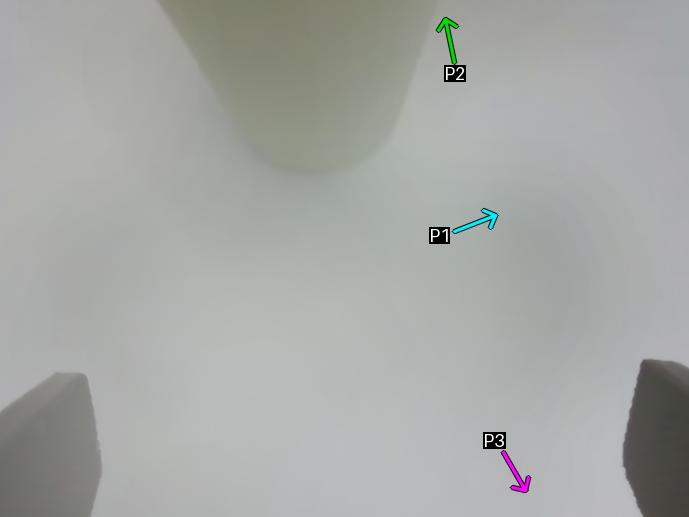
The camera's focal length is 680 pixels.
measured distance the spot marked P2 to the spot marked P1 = 3 inches
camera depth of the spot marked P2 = 9 inches
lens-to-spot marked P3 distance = 7 inches
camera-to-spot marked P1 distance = 8 inches
